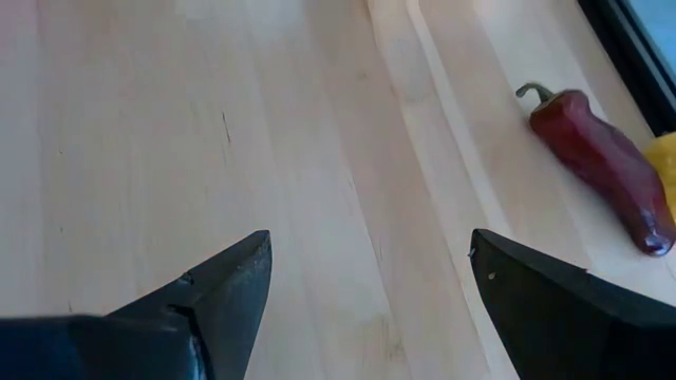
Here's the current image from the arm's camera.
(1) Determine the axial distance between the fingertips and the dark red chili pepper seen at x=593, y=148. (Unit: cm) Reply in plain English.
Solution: Only counting the approach direction, the dark red chili pepper seen at x=593, y=148 is forward of the fingertip plane by 12.0 cm.
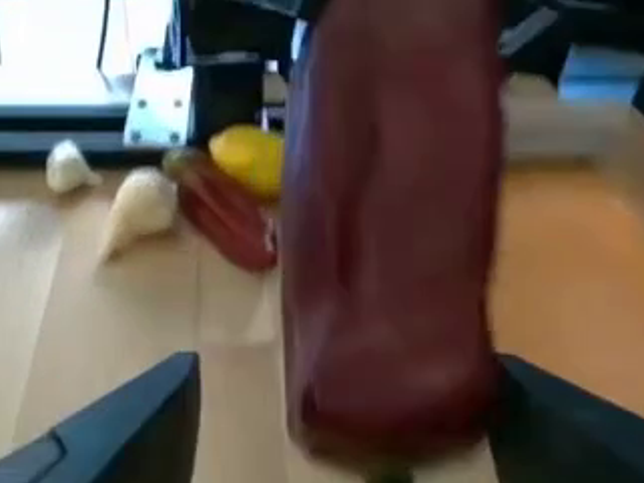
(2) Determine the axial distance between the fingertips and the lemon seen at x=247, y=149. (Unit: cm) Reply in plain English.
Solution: Only counting the approach direction, the lemon seen at x=247, y=149 is forward of the fingertip plane by 38.1 cm.
